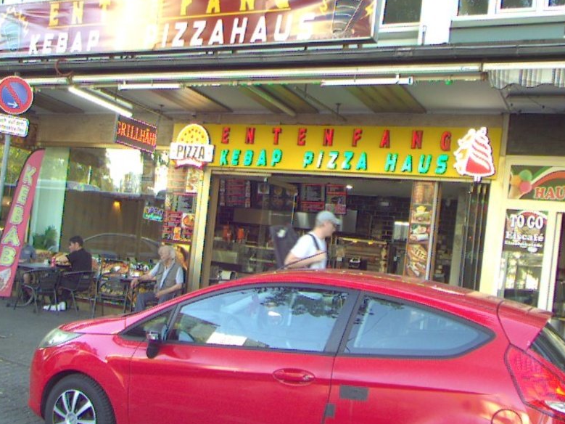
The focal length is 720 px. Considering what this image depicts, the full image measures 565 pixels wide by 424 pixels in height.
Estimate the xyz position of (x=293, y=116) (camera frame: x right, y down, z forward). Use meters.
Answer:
(0.13, -1.32, 10.57)

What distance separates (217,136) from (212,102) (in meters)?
0.59

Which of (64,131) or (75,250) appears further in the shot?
(64,131)

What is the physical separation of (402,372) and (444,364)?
8.8 inches

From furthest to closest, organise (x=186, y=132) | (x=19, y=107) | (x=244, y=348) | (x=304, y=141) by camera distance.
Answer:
(x=186, y=132) → (x=304, y=141) → (x=19, y=107) → (x=244, y=348)

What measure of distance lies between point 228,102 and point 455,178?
337cm

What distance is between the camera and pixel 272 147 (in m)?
10.8

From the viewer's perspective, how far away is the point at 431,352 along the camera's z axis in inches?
158

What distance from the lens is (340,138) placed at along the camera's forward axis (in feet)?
33.9

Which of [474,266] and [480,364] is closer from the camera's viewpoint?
[480,364]

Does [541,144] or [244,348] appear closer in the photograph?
[244,348]

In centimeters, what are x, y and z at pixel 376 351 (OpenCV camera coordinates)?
(60, 87, 465)

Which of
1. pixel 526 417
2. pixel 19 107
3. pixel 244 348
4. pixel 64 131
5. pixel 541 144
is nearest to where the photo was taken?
pixel 526 417

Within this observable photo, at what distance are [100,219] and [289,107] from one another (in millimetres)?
5407

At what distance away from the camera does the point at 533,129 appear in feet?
30.6

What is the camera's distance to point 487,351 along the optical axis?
3887 mm

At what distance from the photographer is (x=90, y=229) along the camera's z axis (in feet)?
44.6

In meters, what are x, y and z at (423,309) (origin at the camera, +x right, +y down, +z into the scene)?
(0.78, 0.53, 4.08)

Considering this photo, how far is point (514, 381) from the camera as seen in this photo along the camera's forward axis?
3.77 m

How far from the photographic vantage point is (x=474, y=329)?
3932mm

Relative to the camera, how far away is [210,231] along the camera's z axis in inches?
453

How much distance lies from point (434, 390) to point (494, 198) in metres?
5.97

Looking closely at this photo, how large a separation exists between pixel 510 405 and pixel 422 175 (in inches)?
247
